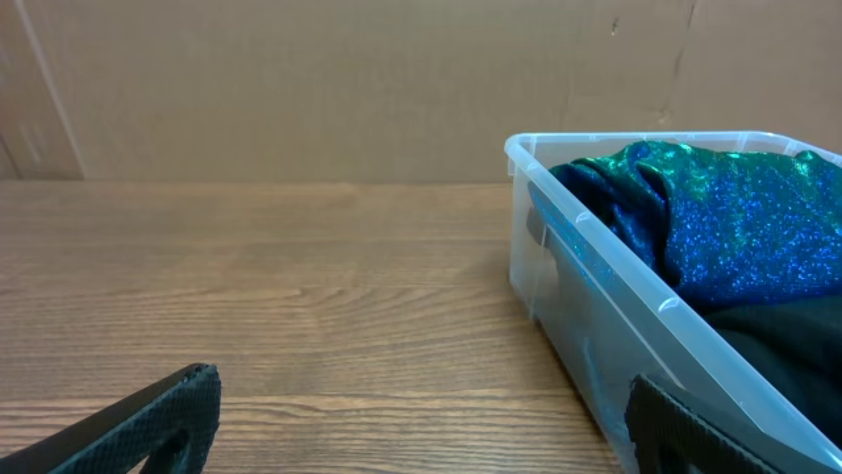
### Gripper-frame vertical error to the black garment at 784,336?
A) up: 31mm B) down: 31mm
B)

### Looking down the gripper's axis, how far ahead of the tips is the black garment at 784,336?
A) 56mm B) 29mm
A)

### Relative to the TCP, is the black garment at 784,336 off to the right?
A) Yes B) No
A)

